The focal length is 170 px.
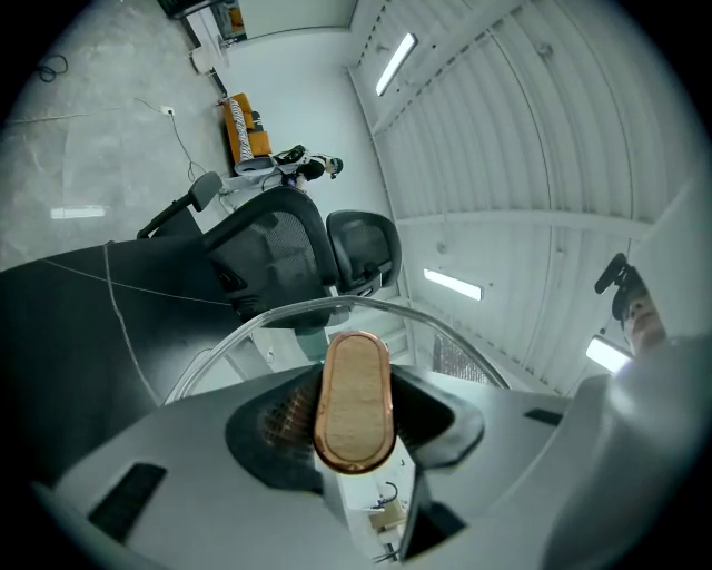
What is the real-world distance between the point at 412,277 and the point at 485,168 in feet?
9.134

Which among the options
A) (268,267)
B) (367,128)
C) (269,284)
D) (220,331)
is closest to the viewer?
(220,331)

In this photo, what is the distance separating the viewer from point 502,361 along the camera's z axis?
180.6cm

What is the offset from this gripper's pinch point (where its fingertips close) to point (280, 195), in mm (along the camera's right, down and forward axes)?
(-139, -208, 154)

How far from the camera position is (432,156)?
6.487 ft

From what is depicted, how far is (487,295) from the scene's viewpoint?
193.9cm

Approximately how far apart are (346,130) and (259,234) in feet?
12.487

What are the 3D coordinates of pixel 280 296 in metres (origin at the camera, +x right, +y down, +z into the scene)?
(-0.225, 0.042, 0.485)

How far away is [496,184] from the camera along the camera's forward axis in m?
1.311

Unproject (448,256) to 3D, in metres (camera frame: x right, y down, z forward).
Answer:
(1.500, -0.420, 2.475)

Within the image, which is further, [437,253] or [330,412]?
[437,253]

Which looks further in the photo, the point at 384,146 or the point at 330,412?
the point at 384,146

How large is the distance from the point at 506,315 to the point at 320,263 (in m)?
2.459

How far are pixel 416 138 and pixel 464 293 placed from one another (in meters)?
2.439

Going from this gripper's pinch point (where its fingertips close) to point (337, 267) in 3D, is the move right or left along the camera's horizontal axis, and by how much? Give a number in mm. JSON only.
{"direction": "left", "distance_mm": 48}

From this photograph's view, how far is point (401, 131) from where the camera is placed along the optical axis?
7.483 ft

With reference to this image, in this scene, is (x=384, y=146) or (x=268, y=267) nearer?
(x=268, y=267)

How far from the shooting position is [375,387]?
80 millimetres

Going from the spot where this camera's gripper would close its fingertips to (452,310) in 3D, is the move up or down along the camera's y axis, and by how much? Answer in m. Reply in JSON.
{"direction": "down", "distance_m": 0.447}

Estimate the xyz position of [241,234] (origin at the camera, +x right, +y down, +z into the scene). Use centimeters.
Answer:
(-23.5, -10.1, 30.4)

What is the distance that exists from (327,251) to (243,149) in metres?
2.998

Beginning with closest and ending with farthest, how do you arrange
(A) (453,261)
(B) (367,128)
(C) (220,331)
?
(C) (220,331)
(A) (453,261)
(B) (367,128)

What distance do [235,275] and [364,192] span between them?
3.360 meters

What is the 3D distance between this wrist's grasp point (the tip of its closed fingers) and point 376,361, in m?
0.020

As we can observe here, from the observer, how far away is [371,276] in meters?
0.418

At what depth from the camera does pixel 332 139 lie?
8.827ft

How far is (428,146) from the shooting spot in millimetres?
1931
